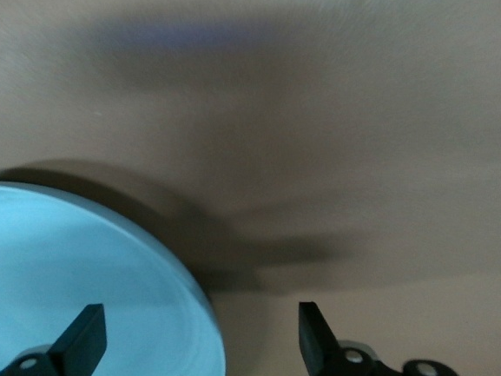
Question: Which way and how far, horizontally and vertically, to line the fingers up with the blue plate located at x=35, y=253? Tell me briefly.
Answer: About 9.6cm left and 1.9cm up.

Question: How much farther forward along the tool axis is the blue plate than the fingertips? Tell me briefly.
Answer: 2.7cm.

